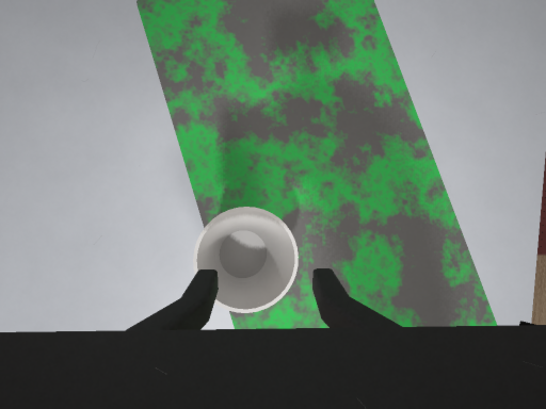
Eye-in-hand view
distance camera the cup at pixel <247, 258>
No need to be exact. Around 13 inches
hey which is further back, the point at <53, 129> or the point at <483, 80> The point at <483, 80>
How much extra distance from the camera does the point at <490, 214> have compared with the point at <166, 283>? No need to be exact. Around 3 inches
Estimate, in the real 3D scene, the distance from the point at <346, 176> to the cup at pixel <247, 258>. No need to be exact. Around 6 inches
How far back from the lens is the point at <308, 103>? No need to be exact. Around 15 inches
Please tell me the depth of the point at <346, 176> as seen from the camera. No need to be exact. Around 15 inches
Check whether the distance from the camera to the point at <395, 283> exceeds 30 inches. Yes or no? No
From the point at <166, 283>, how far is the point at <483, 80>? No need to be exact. Around 20 inches
